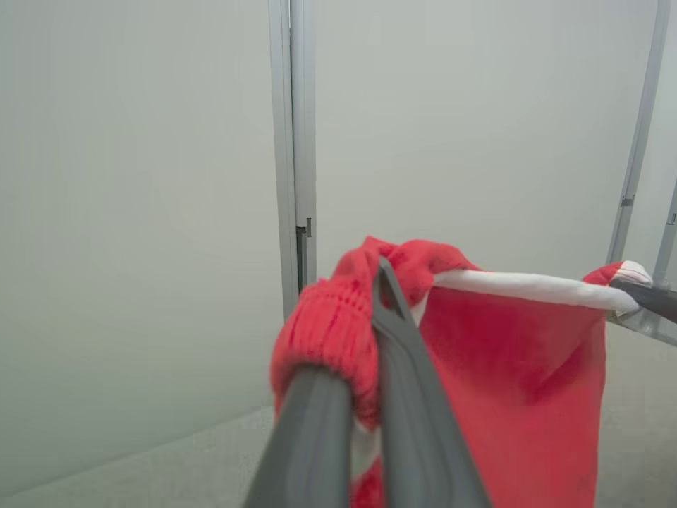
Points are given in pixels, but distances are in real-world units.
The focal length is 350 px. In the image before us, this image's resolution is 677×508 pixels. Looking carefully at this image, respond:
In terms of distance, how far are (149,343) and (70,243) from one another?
18.2 centimetres

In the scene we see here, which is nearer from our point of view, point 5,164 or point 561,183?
point 5,164

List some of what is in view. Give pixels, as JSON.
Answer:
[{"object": "white band", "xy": [529, 287]}]

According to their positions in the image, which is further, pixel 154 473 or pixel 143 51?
pixel 143 51

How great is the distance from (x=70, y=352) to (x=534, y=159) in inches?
37.87

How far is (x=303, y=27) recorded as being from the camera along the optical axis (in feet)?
1.671

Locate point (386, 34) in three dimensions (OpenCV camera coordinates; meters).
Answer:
(0.079, -0.366, 0.554)

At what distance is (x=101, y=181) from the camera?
1.537 ft

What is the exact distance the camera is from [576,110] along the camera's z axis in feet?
2.565

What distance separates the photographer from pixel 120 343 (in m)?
0.534

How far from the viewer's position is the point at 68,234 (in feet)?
1.543

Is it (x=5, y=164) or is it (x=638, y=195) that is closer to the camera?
(x=5, y=164)

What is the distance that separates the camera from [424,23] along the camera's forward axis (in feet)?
1.882

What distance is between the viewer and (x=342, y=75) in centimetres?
54.9

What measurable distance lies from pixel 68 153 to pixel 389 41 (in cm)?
49.5

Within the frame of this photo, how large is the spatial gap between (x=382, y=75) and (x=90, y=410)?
0.700 metres

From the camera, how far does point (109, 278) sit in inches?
19.87

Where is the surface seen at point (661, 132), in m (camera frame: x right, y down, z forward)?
(0.937, -0.352, 0.874)
